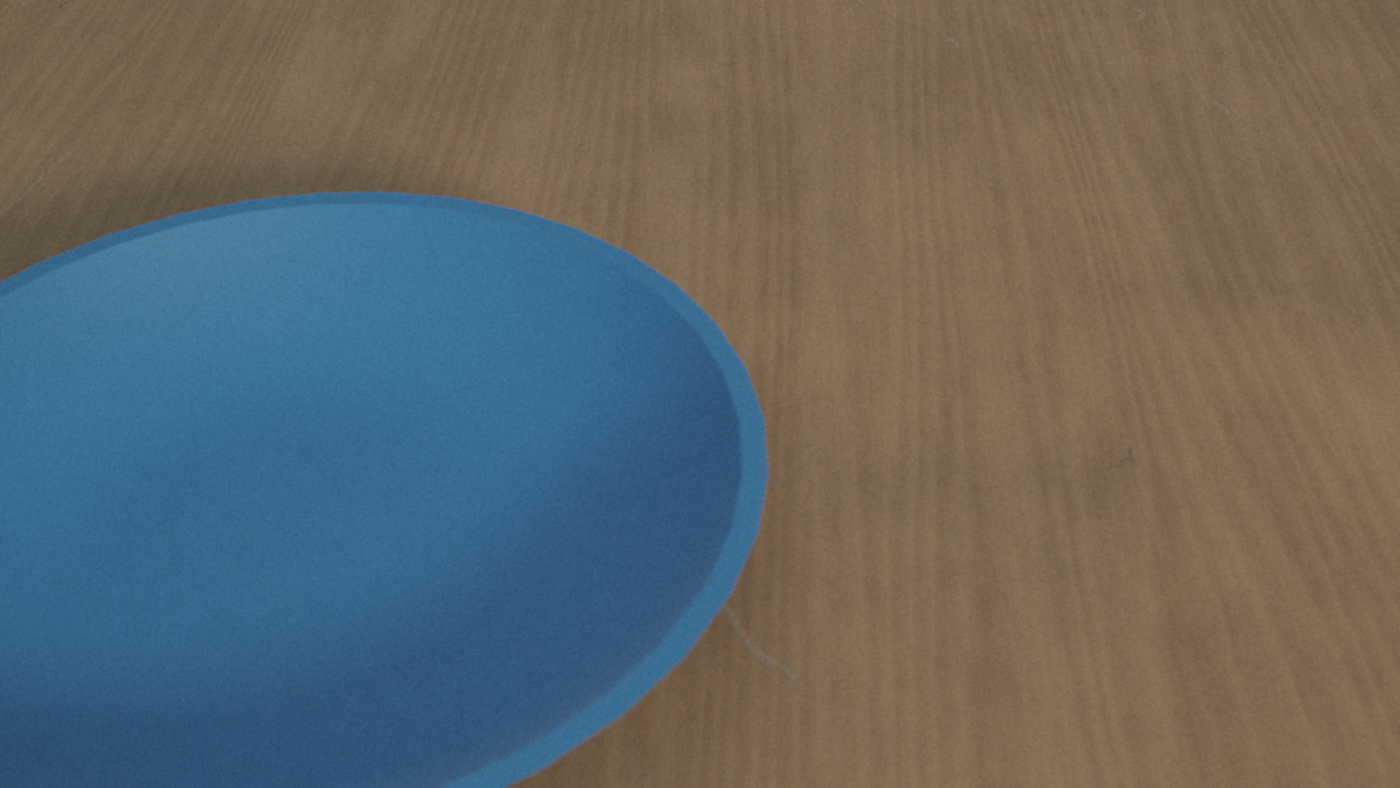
From the camera's viewpoint, is point (370, 457) closer in than point (1174, 1)? Return a boolean. true
Is it more than 37 cm from the camera to the bowl at (354, 496)? Return a boolean. false
From this vantage point, how far off is point (213, 8)? The camera sees point (213, 8) at a depth of 32.4 cm.
What's the range from the camera to point (356, 567)? From the viewpoint of this photo, point (356, 567) is 20.1 cm away.
Point (233, 432) vs point (702, 550): how much deeper into the scene is the first? The depth gap between point (702, 550) and the farther point (233, 432) is 3.4 cm.
Checking: how far is point (1265, 86) from point (356, 567)? Taking depth into account, point (1265, 86) and point (356, 567) are 19.1 cm apart.
